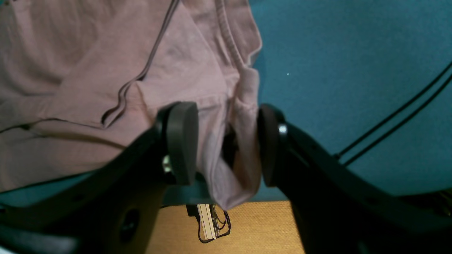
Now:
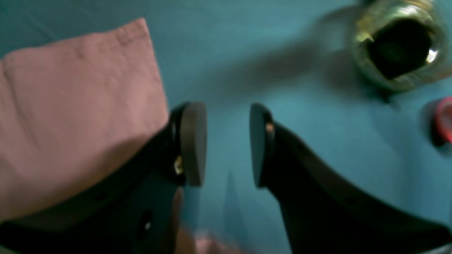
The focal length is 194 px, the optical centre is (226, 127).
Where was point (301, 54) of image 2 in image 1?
out of view
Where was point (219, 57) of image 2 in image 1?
out of view
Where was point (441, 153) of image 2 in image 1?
out of view
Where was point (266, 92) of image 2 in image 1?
out of view
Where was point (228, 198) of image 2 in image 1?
out of view
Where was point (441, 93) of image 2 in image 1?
out of view
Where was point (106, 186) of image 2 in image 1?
on the gripper
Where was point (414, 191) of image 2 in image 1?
out of view
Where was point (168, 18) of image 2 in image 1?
out of view
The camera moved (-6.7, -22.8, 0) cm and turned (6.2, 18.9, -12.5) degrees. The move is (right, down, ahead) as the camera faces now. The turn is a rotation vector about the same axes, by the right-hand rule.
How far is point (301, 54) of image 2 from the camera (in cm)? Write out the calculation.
Same point in image 1: out of view, so can't triangulate
Depth by eye ≈ 19.0 cm
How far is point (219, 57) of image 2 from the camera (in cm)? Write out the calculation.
Same point in image 1: out of view, so can't triangulate
Depth by eye ≈ 18.5 cm
